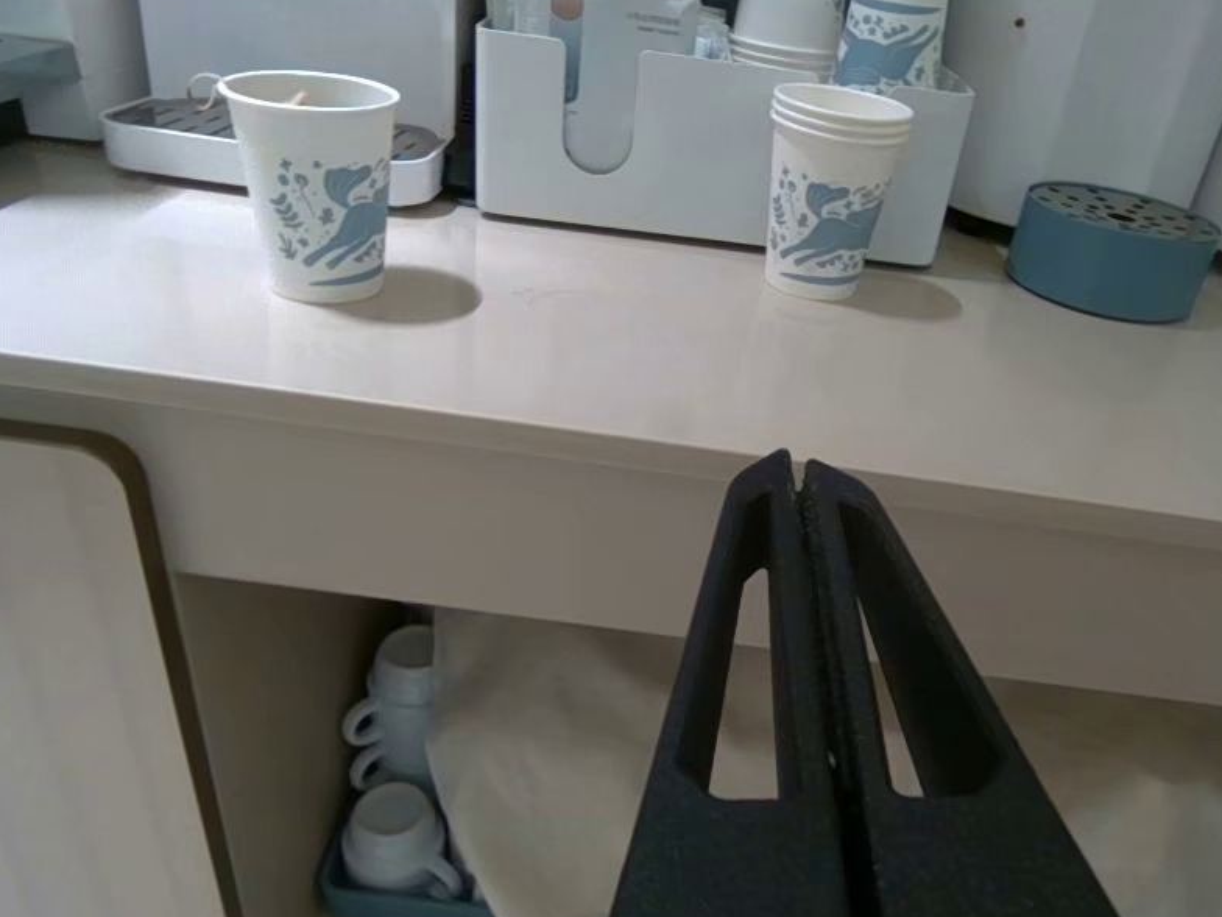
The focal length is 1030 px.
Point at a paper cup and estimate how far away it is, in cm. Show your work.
Pixel: (892, 33)
Edge pixels: (843, 26), (941, 43)
Size in pixels = √((941 − 843)² + (43 − 26)²) = 99 px
Physical size ≈ 5.6 cm
Depth = focal length × physical size ÷ size in pixels = 1030 × 5.6 ÷ 99 = 58.3 cm
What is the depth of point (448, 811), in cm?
70.5
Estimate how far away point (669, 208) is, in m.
0.60
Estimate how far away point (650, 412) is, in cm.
43.0
